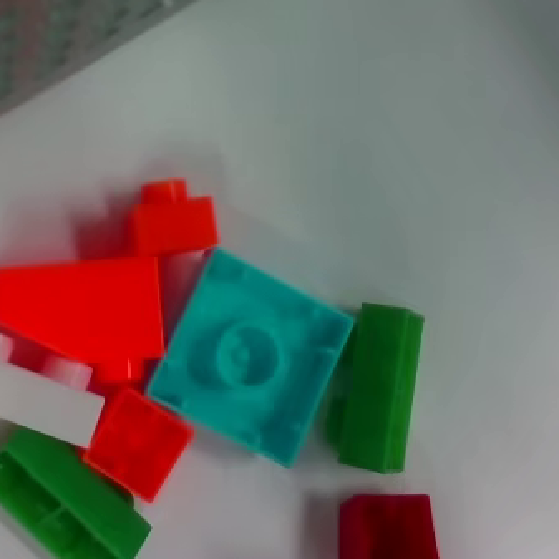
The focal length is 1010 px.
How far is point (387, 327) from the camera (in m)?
0.195
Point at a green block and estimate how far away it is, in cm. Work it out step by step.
Location: (372, 392)
Endpoints: (362, 466), (384, 305)
Size in the image = sqrt((384 - 362)^2 + (466 - 305)^2) = 162 px
Physical size ≈ 3.1 cm
Depth = focal length * physical size / size in the image = 1010 * 3.1 / 162 = 19.3 cm
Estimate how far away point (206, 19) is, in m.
0.208
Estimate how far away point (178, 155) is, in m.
0.204
